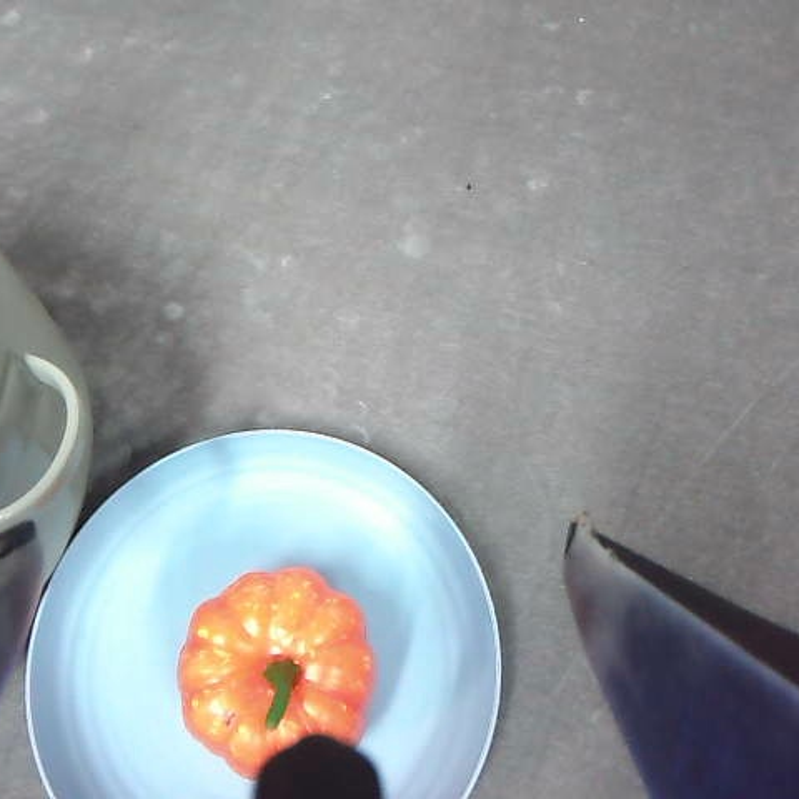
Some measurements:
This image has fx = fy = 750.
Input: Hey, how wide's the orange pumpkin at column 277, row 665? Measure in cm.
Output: approx. 7.3 cm
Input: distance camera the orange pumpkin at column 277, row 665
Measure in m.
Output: approx. 0.281 m
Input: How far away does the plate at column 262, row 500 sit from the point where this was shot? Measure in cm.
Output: approx. 36.9 cm
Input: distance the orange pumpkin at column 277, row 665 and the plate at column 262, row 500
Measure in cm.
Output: approx. 10.1 cm
